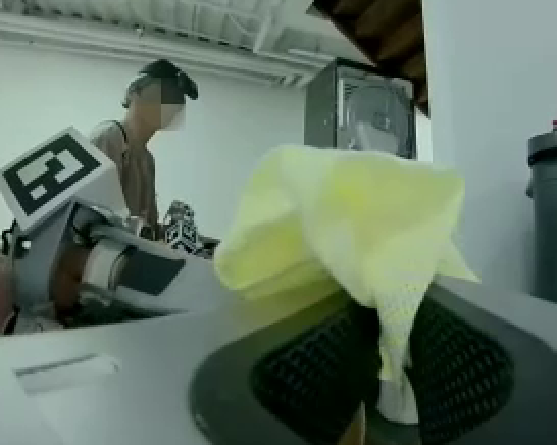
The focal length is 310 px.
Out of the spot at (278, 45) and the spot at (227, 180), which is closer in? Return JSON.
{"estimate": "spot at (278, 45)"}

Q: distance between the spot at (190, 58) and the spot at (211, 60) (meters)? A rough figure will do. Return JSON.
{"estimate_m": 0.2}

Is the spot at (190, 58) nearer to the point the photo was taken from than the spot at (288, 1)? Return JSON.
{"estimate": false}

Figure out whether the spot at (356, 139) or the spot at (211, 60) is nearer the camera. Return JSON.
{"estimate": "spot at (356, 139)"}

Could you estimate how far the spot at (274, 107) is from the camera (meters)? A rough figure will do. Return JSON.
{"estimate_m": 3.5}

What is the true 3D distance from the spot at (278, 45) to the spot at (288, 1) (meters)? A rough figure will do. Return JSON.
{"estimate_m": 0.8}

